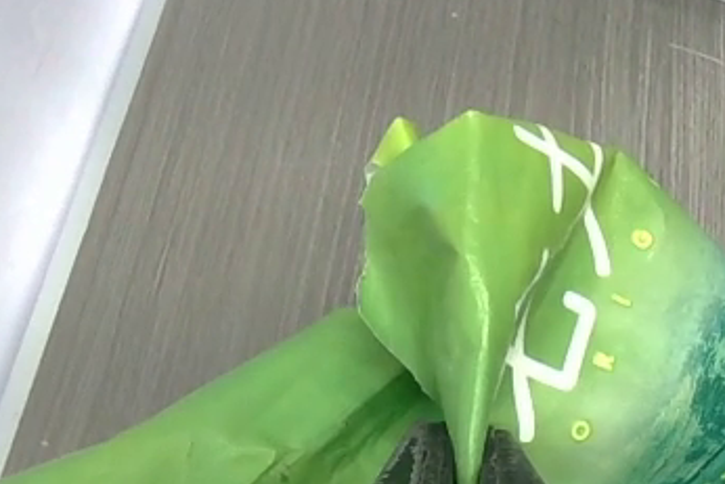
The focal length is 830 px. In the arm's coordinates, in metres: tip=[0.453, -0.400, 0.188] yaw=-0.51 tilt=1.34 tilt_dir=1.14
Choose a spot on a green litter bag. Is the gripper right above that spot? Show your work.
Green litter bag: at (547, 300)
Spot straight below the gripper: (463, 446)
Gap right in the image ≈ 0.018 m
Gap up in the image ≈ 0.024 m
Image right, in the arm's axes = (cos(yaw), sin(yaw)) = (cos(-0.51), sin(-0.51)) = (0.873, -0.488)
Image up, in the arm's axes = (-sin(yaw), cos(yaw)) = (0.488, 0.873)
Move = gap right × image right + gap up × image up = 0.018 × (0.873, -0.488) + 0.024 × (0.488, 0.873) = (0.027, 0.012) m
Goal = tip + move = (0.453, -0.400) + (0.027, 0.012) = (0.480, -0.388) m
Distance to move = √(0.027² + 0.012²) = 0.030 m
Lined up (within 0.02 m)? 0.030 ≥ 0.02, so no
